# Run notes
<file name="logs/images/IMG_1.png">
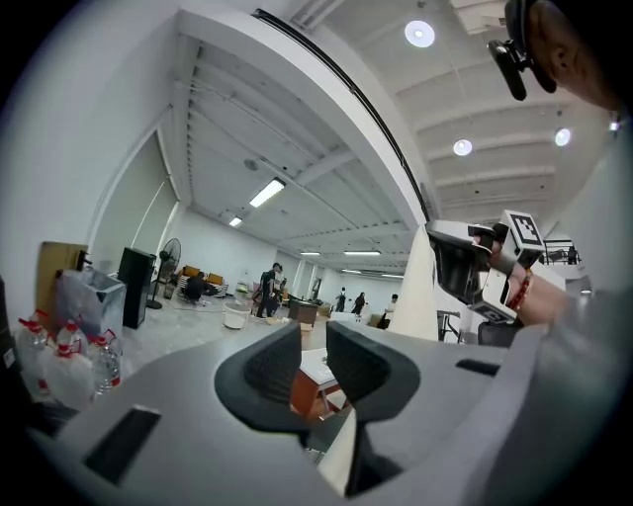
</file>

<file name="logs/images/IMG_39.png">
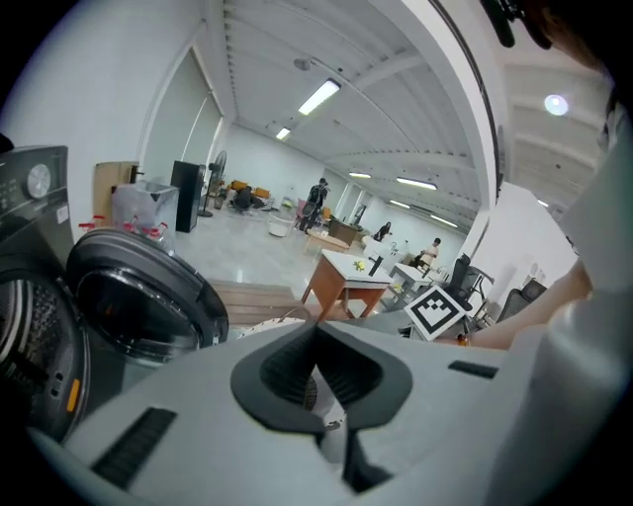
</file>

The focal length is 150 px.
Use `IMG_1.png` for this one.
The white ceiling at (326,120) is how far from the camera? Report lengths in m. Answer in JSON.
{"answer_m": 1.03}

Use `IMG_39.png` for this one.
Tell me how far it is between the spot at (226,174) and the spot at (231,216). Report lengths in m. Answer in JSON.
{"answer_m": 2.38}

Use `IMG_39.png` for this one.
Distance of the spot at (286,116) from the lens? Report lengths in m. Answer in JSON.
{"answer_m": 2.99}

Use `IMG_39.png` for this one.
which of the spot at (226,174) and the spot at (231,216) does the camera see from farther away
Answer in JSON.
{"answer": "spot at (226,174)"}

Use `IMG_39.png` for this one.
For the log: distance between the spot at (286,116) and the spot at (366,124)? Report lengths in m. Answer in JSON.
{"answer_m": 2.07}

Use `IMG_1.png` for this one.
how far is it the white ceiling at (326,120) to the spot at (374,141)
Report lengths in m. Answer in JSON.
{"answer_m": 0.51}

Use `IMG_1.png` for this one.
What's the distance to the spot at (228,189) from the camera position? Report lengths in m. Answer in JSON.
{"answer_m": 3.07}

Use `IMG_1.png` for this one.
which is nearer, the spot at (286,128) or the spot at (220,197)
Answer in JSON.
{"answer": "spot at (286,128)"}

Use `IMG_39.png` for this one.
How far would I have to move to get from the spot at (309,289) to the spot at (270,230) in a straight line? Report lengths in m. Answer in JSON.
{"answer_m": 2.41}

